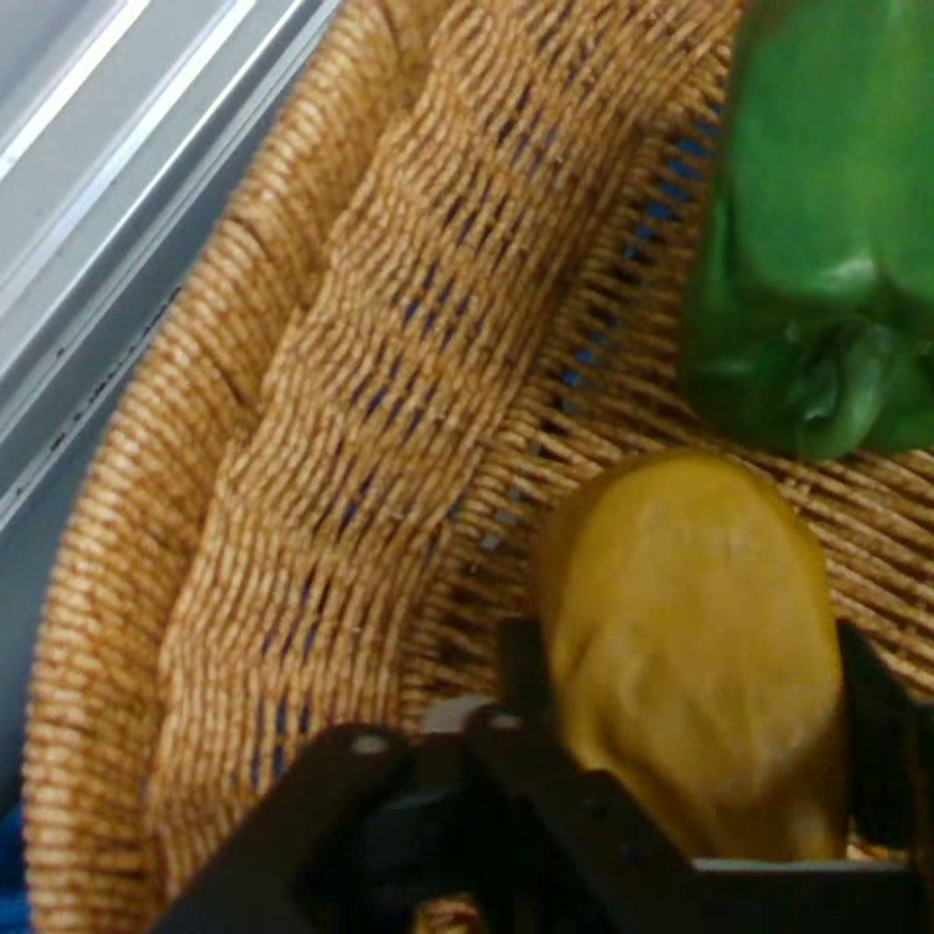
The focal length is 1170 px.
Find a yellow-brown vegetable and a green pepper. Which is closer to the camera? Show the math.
Yellow-brown vegetable: pixel (683, 588), depth ≈ 16.2 cm
Green pepper: pixel (882, 292), depth ≈ 18.7 cm
Compare the depths: 16.2 < 18.7
Closer: yellow-brown vegetable
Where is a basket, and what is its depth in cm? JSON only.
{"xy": [419, 331], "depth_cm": 23.8}
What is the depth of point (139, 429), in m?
0.18
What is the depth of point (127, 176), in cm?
32.5
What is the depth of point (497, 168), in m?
0.24
